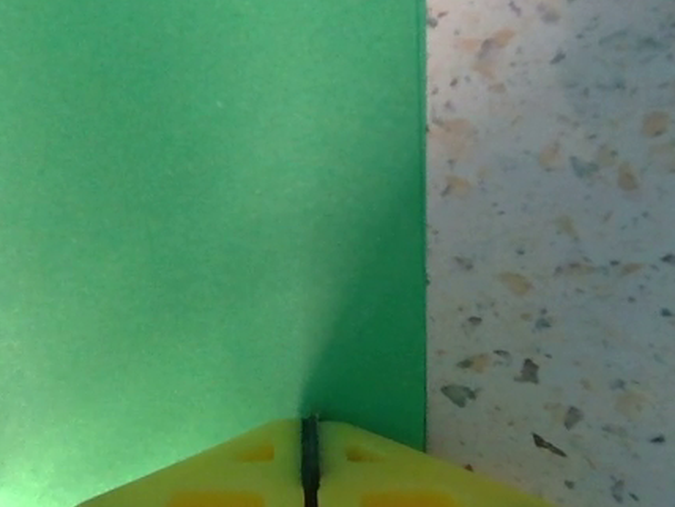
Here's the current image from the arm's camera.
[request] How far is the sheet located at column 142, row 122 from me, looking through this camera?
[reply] Approximately 8.4 centimetres.
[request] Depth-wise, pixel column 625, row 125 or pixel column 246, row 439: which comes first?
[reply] Pixel column 625, row 125 is closer.
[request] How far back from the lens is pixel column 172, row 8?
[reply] Estimated at 7.6 centimetres.
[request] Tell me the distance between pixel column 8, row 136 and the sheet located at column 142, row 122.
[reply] 2.7 centimetres
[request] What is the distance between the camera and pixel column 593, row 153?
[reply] Estimated at 6.4 centimetres.
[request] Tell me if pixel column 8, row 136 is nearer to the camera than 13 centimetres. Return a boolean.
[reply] True
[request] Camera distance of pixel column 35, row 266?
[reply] Around 10.1 centimetres.
